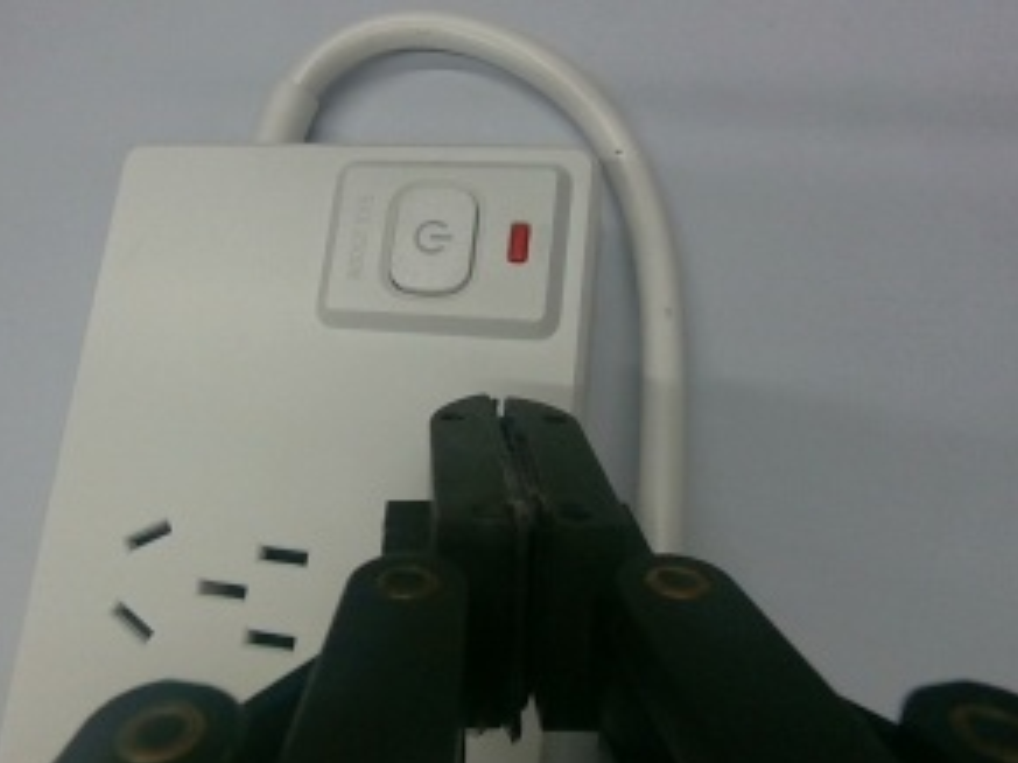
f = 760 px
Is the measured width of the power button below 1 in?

Yes

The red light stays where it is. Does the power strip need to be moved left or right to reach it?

right

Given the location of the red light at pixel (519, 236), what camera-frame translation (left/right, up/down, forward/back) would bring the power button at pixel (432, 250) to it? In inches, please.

0.5 to the right / 0.1 up / 0.1 back

